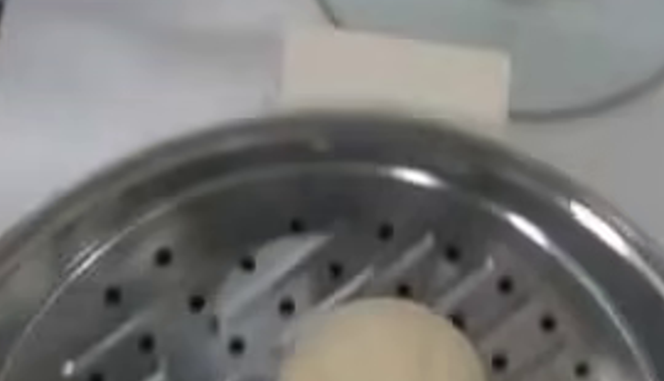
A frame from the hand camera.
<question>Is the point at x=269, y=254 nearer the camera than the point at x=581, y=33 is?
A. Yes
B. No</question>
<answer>A</answer>
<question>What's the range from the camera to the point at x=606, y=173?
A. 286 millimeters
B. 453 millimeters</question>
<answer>B</answer>
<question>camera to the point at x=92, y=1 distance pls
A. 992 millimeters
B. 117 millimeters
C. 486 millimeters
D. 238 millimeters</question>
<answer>C</answer>
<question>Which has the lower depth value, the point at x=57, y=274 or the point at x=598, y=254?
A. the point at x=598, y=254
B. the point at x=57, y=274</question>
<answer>A</answer>
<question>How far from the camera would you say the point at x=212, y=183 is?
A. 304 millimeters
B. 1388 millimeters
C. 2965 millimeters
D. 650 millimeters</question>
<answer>A</answer>
